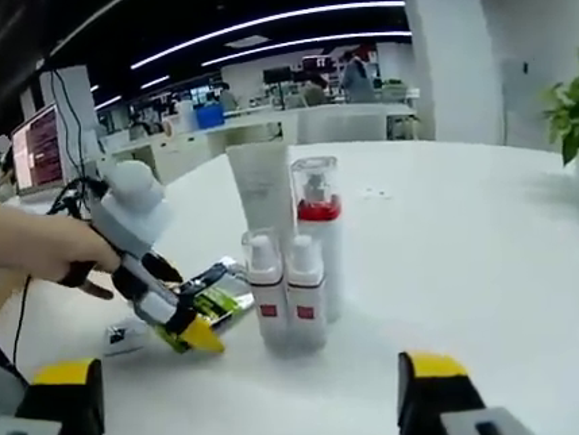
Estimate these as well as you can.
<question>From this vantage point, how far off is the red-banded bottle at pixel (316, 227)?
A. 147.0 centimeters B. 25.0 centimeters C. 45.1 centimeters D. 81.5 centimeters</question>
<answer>B</answer>
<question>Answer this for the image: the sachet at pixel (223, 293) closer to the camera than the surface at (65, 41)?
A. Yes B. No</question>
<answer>A</answer>
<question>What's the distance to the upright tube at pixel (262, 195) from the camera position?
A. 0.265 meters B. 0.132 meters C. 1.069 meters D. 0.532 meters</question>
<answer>A</answer>
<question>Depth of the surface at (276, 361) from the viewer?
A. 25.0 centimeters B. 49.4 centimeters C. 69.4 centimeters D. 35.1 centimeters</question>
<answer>A</answer>
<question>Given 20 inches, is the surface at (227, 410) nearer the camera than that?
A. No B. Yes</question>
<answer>B</answer>
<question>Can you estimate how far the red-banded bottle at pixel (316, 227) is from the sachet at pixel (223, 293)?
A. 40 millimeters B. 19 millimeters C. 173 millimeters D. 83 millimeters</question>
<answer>C</answer>
